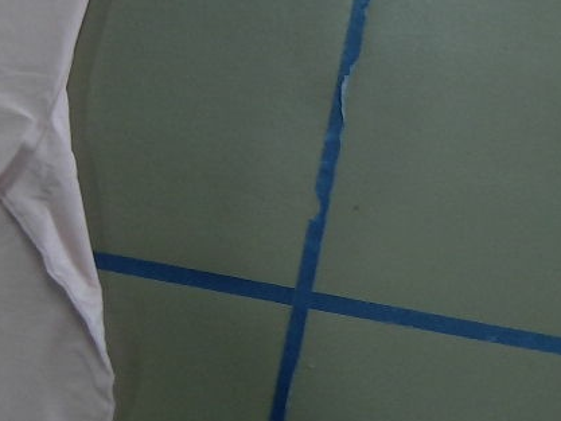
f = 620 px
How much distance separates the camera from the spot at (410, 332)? 363 millimeters
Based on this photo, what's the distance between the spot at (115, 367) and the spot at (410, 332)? 171 millimeters
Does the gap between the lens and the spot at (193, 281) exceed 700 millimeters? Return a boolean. False
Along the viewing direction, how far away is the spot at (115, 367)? 364 millimeters
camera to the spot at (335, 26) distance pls 363 millimeters
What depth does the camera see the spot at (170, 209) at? 363 millimeters
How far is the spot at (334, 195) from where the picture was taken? 363 millimeters
